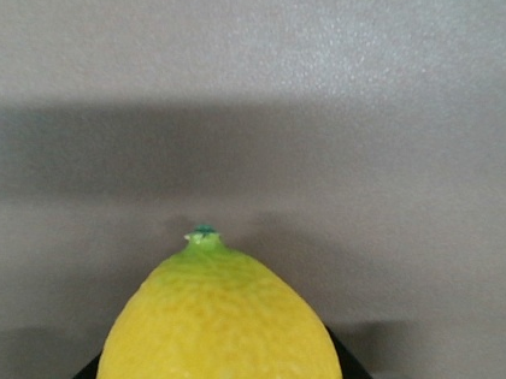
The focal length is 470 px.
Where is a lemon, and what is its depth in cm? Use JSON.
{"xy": [218, 360], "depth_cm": 9.8}
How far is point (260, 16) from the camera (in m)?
0.131
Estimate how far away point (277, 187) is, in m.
0.139
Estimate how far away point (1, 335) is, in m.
0.145
